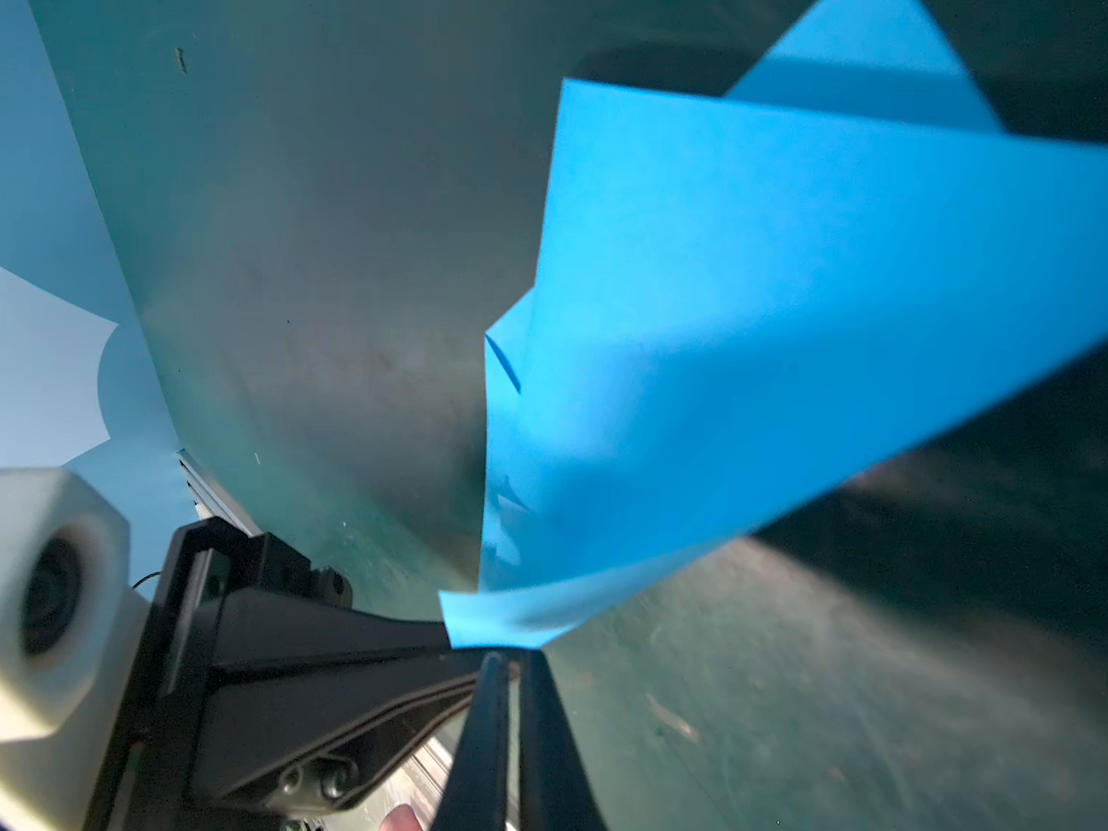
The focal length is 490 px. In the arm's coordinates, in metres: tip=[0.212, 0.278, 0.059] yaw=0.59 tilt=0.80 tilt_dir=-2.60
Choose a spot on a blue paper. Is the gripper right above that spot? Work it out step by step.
Blue paper: pixel (812, 280)
Going straight down, the gripper lands at: (632, 553)
Offset right in the image ≈ 0.026 m
Offset up in the image ≈ 0.070 m
Image right, in the arm's axes = (cos(yaw), sin(yaw)) = (cos(0.59), sin(0.59)) = (0.831, 0.556)
Image up, in the arm's axes = (-sin(yaw), cos(yaw)) = (-0.556, 0.831)
Move = offset right * image right + offset up * image up = 0.026 * (0.831, 0.556) + 0.070 * (-0.556, 0.831) = (-0.017, 0.073) m
Goal = tip + move = (0.212, 0.278) + (-0.017, 0.073) = (0.195, 0.351) m
Distance to move = sqrt((-0.017)^2 + 0.073^2) = 0.075 m
Lined up (within 0.02 m)? 0.075 >= 0.02, so no
